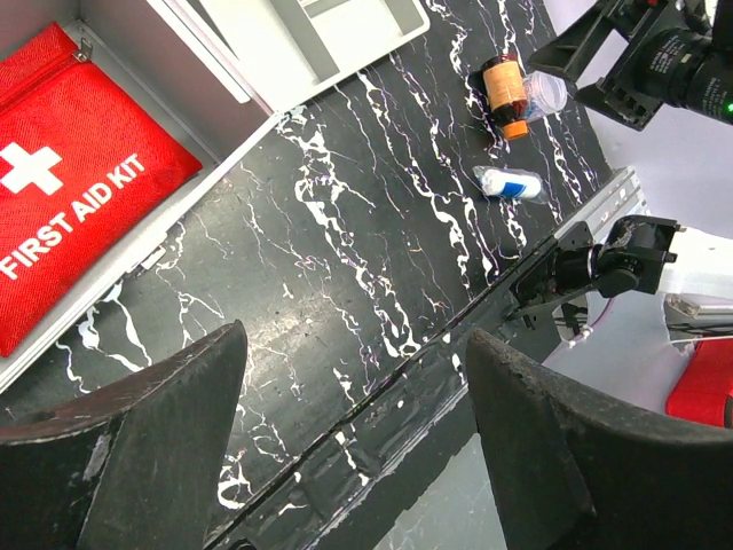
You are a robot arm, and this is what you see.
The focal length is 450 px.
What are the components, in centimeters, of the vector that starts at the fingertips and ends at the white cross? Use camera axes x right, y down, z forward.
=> -20.6, -8.8, 13.2
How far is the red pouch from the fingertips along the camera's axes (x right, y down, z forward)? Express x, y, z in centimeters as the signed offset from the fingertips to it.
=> -18.1, -9.7, 15.1
